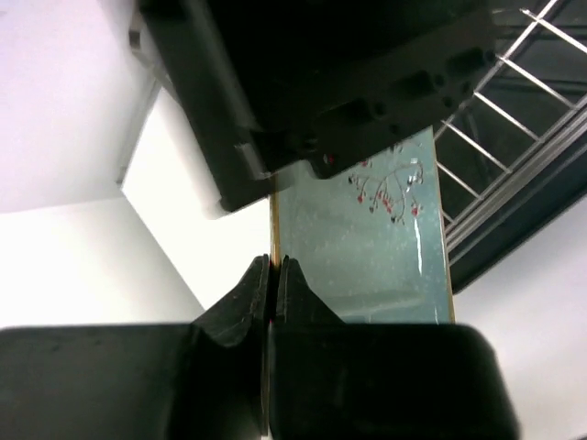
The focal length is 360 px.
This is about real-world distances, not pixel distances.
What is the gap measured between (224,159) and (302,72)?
0.032 m

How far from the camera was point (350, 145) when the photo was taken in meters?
0.093

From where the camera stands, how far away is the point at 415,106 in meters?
0.098

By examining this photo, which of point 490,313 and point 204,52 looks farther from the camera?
point 490,313

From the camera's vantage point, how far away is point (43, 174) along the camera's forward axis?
653 mm

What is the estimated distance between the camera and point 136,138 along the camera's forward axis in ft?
2.195

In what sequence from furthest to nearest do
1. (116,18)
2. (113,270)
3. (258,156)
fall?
(113,270) → (116,18) → (258,156)

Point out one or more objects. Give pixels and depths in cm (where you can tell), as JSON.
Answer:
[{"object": "dish rack", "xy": [514, 138], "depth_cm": 27.9}, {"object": "mint-green plate", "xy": [367, 266]}]

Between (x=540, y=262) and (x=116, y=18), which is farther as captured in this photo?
(x=116, y=18)

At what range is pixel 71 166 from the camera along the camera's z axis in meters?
0.678

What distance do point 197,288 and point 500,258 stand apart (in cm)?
48.9

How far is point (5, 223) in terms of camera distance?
65.1 centimetres

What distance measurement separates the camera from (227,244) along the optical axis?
574 millimetres

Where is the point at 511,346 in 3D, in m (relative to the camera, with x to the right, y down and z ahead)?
(0.214, 0.126, 0.355)

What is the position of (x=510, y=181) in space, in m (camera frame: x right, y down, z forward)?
(0.171, -0.032, 0.285)

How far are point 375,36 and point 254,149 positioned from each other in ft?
0.122

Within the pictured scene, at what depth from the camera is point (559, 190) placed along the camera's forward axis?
27.5 cm

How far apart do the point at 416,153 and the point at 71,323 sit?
0.628m
